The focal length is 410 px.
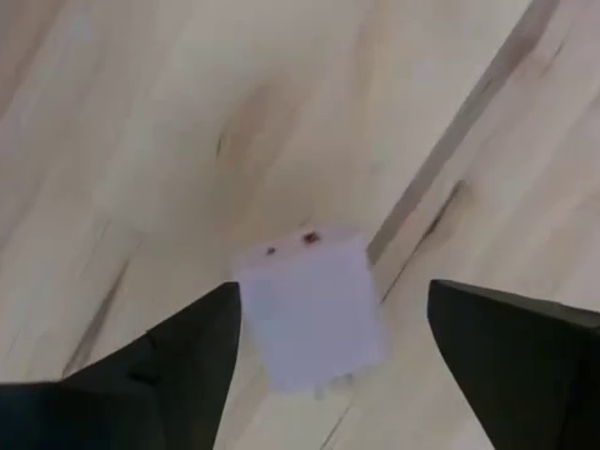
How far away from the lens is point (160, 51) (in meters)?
0.12

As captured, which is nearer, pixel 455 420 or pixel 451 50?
pixel 451 50

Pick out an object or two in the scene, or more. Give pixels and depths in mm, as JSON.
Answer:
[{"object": "small white charger block", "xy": [305, 306], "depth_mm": 119}]

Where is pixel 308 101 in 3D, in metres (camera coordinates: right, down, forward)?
(0.003, -0.040, 0.131)

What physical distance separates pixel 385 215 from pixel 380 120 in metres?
0.03

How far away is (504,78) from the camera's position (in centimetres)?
14.5

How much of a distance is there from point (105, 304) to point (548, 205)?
0.17 m

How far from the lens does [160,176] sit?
127 mm

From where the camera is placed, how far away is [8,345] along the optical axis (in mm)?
128

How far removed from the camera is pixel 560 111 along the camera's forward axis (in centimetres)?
15.3

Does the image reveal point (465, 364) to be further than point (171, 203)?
No

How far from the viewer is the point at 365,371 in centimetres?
16.1

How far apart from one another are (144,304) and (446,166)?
0.12 meters

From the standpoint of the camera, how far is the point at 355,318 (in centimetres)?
12.2

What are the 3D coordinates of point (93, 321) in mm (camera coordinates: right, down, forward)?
(-69, 32, 132)

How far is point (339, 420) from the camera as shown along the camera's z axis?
0.538 feet

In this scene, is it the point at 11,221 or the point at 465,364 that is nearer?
the point at 465,364

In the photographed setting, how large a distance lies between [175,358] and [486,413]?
0.202 ft
